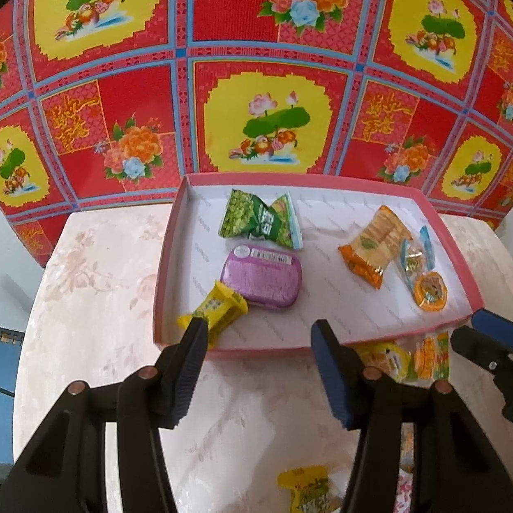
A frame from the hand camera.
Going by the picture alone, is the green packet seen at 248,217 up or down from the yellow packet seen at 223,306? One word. up
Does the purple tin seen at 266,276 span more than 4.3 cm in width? yep
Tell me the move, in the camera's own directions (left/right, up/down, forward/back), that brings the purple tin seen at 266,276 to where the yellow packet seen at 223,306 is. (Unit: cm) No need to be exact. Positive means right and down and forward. -3, 2, -2
